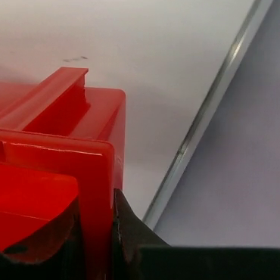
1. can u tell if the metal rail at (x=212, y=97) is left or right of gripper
right
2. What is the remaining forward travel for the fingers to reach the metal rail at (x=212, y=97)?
13.7 centimetres
